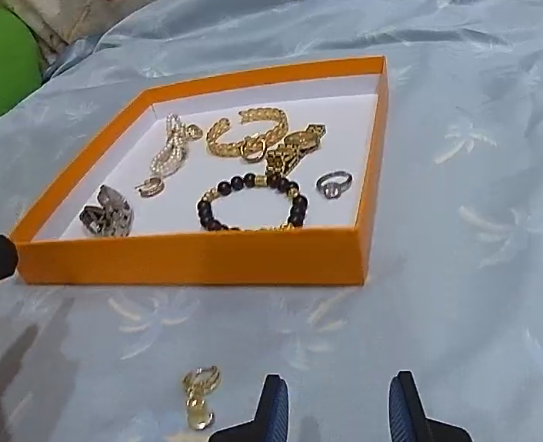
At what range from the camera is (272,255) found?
0.660ft

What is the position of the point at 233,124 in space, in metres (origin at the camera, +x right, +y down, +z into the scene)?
(-0.030, -0.075, 0.366)

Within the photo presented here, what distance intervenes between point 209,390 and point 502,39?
384 millimetres

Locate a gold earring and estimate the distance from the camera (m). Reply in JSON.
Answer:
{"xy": [201, 400], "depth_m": 0.169}

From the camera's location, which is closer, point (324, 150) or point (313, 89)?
point (324, 150)

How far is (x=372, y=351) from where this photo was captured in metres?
0.171

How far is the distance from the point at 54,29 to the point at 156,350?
0.679 meters

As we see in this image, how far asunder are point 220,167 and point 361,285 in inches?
5.93

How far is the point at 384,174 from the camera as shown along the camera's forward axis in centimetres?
26.5

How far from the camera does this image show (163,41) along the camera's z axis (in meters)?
0.572

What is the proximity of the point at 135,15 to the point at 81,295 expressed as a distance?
491 mm

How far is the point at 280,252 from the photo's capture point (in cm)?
19.9

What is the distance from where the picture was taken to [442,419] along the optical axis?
0.140m

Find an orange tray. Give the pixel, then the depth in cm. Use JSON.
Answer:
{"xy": [189, 257], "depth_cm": 21.4}

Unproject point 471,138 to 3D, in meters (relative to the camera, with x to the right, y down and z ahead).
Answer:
(0.123, -0.054, 0.275)

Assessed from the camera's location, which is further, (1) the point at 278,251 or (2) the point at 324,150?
(2) the point at 324,150

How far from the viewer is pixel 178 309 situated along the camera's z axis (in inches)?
8.49

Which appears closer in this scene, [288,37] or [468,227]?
[468,227]

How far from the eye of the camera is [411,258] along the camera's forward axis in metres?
0.206
